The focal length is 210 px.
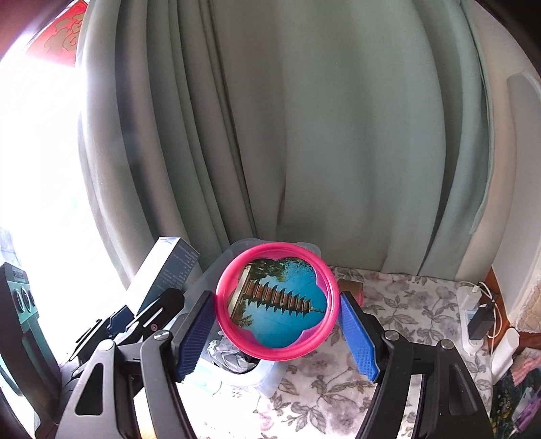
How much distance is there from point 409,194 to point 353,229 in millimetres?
163

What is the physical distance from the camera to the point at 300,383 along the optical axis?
1.032 feet

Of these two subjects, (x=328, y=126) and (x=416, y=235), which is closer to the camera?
(x=328, y=126)

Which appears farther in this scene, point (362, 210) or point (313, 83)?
point (362, 210)

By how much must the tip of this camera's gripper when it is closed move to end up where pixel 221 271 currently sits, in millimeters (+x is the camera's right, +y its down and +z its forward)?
(-113, 37, 306)

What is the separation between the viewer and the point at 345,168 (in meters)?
0.387

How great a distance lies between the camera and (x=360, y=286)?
400 mm

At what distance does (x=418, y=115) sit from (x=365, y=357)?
380 mm

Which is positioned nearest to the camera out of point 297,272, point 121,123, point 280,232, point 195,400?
point 297,272

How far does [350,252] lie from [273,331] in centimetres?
45.2

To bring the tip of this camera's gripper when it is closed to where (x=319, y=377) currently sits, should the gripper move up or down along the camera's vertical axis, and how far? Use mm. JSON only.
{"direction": "down", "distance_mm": 225}

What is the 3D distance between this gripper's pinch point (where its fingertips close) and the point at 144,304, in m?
0.105

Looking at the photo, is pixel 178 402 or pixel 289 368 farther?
pixel 289 368

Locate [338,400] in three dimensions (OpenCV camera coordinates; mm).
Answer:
(113, 285, 266)

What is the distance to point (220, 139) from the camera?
43.1 centimetres

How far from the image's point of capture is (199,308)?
0.096 m

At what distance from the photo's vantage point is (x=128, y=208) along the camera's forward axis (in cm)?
25.4

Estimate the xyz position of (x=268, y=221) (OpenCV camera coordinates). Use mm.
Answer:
(-15, -45, 565)

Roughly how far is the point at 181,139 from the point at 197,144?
6.7 cm

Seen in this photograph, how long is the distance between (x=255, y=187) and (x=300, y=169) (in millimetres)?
138

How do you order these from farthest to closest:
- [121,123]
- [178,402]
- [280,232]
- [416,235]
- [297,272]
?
[280,232]
[416,235]
[121,123]
[297,272]
[178,402]

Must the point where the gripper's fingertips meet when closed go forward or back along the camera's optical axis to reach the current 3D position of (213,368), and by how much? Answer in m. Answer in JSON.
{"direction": "forward", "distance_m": 0.090}

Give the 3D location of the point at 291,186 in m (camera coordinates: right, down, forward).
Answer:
(0.042, -0.117, 0.465)

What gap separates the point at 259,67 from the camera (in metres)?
0.328

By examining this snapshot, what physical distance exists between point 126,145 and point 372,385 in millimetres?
587

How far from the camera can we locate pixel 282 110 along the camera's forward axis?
1.233ft

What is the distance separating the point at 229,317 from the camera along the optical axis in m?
0.111
